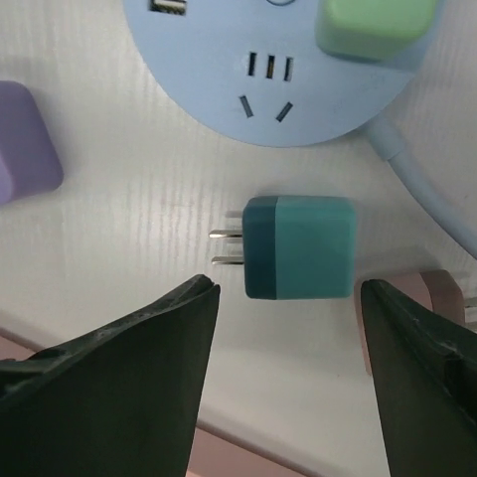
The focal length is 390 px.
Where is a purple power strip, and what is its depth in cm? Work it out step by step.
Position in the image: (21, 166)
Edge pixels: (21, 85), (21, 197)
Apparent size = 197 − 85 = 112 px
Actual size ≈ 4.9 cm
Depth = focal length × actual size / apparent size = 390 × 4.9 / 112 = 17.1 cm
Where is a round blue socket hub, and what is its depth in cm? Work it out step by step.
Position in the image: (241, 64)
Edge pixels: (153, 73), (412, 73)
Apparent size = 412 − 153 = 259 px
Actual size ≈ 9.0 cm
Depth = focal length × actual size / apparent size = 390 × 9.0 / 259 = 13.6 cm
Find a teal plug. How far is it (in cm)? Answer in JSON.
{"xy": [299, 238], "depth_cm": 15.6}
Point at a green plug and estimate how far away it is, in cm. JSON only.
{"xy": [372, 30], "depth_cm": 9.0}
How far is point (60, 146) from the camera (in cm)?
17.5
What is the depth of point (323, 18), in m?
0.095
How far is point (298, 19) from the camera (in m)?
0.129
